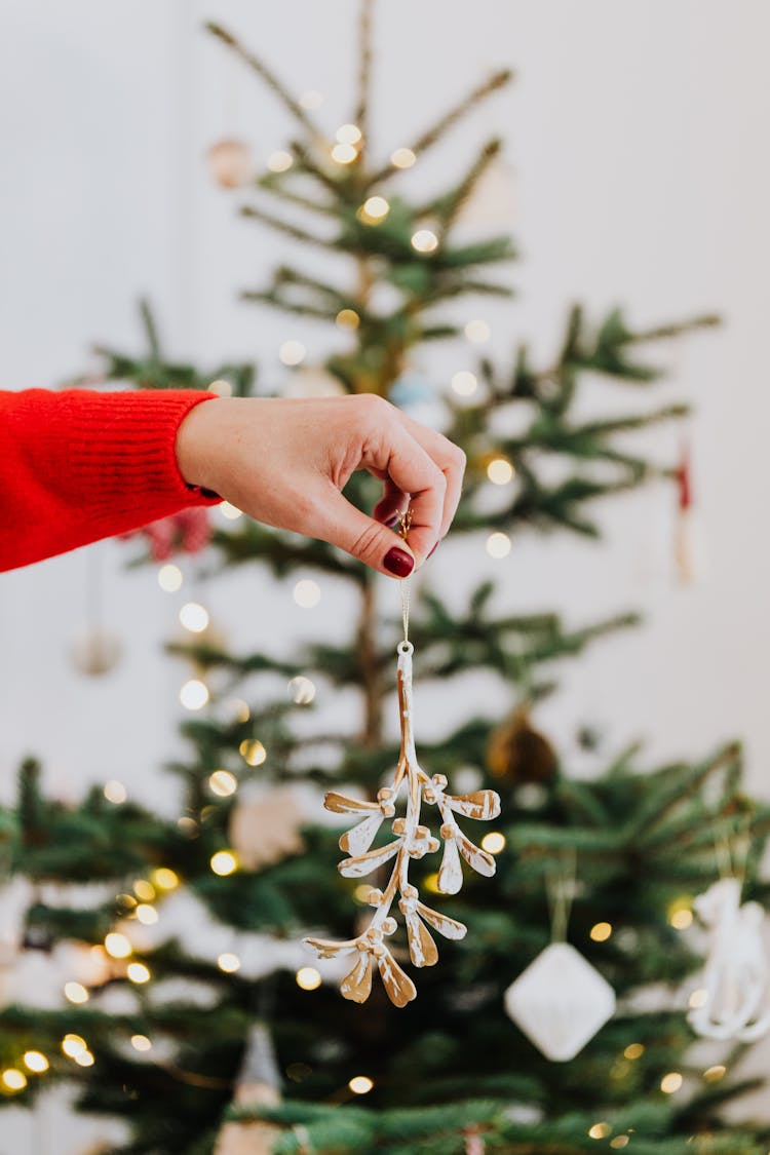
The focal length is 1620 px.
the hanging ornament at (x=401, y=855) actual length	179 mm
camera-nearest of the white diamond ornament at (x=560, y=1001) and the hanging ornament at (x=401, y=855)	The hanging ornament
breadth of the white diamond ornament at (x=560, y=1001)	66 mm
